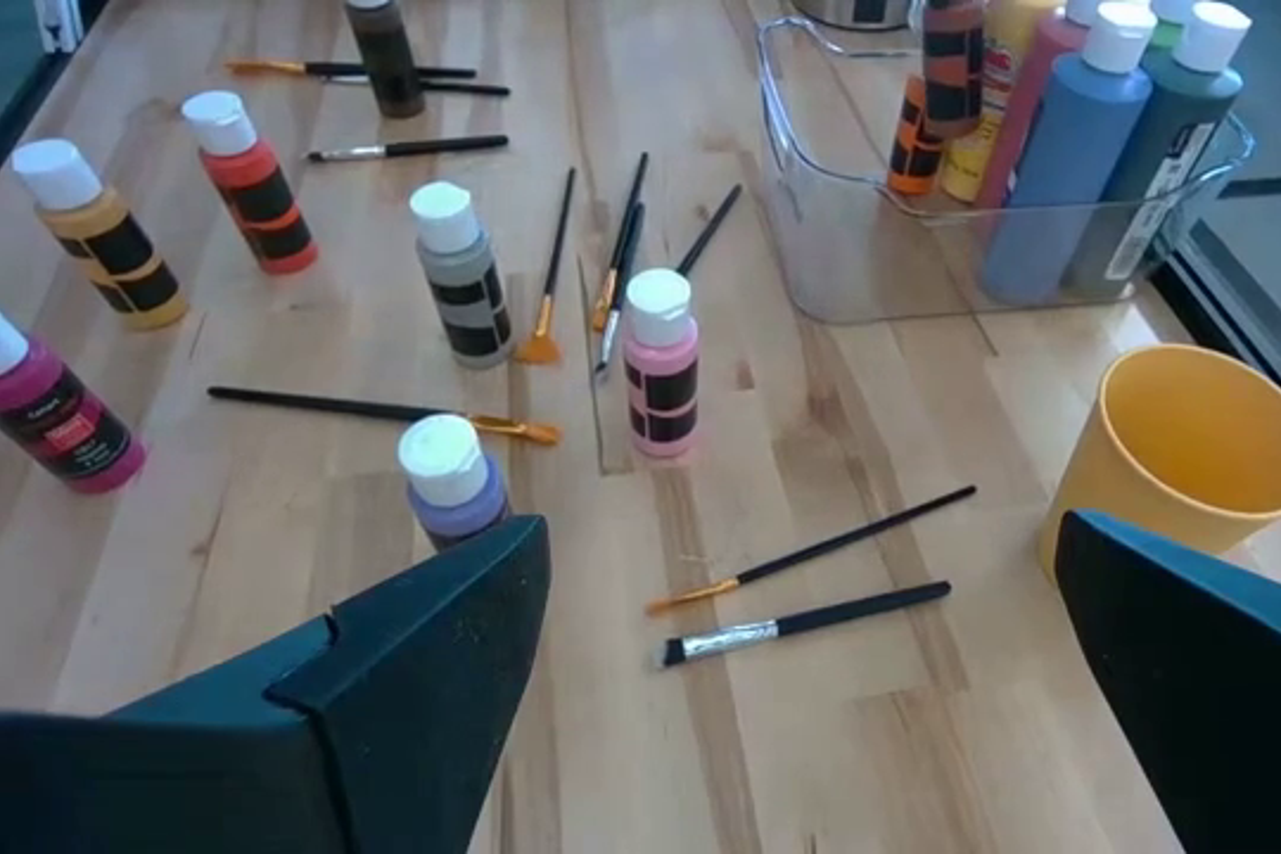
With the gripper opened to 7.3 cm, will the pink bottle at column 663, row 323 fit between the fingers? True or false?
true
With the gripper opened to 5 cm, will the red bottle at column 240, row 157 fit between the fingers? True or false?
true
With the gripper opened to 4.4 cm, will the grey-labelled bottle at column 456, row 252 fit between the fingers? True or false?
true
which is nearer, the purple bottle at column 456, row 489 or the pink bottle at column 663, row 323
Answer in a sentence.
The purple bottle at column 456, row 489 and the pink bottle at column 663, row 323 differ in depth, and the closer of them is the purple bottle.
